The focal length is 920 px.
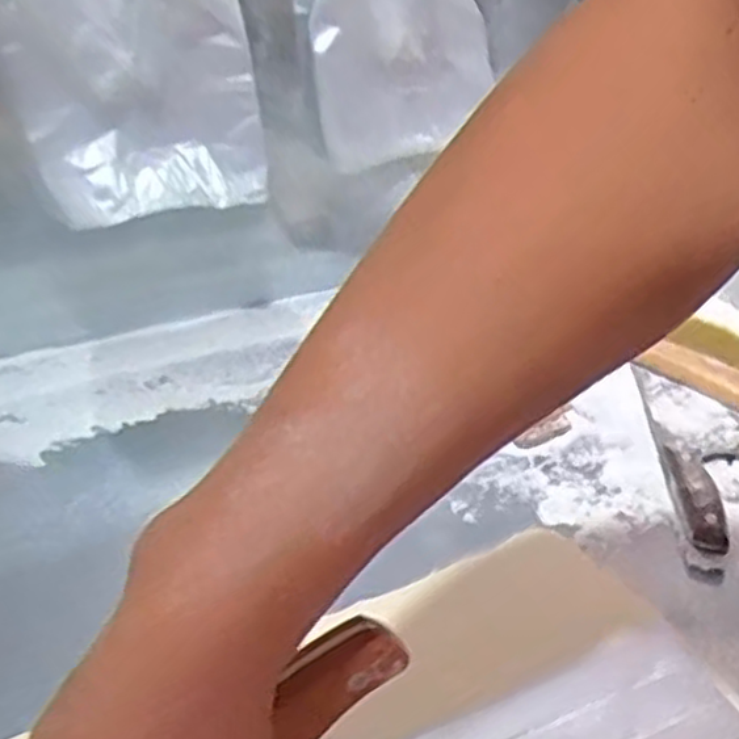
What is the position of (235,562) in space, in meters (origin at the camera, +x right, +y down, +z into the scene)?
(-0.033, 0.049, 0.234)

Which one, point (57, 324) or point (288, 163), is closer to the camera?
point (57, 324)

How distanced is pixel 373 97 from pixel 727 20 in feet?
2.612

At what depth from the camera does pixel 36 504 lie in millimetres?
746

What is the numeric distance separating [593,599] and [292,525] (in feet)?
1.368

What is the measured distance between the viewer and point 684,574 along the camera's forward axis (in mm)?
618

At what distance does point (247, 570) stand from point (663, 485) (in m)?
0.536

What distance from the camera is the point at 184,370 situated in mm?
946

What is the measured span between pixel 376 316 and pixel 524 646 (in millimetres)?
372

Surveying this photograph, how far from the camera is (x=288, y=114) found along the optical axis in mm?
1078

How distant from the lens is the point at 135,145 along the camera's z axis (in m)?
0.909

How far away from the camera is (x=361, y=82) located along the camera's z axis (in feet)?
3.316

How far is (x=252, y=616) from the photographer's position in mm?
234

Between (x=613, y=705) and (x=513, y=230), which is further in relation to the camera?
(x=613, y=705)

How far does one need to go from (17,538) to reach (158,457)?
138 mm

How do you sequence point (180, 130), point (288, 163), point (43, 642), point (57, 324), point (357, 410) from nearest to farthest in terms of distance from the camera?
1. point (357, 410)
2. point (43, 642)
3. point (180, 130)
4. point (57, 324)
5. point (288, 163)

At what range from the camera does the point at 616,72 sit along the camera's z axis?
10.23 inches

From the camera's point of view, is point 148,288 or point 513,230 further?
point 148,288

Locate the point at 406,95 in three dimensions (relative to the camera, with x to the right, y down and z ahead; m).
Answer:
(0.043, -0.297, 1.052)

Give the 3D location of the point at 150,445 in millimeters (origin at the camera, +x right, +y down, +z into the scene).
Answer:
(-189, 69, 833)

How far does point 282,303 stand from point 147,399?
0.270 metres

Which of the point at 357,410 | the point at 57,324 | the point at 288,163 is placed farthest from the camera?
the point at 288,163

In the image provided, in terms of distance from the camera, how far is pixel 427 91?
3.476ft
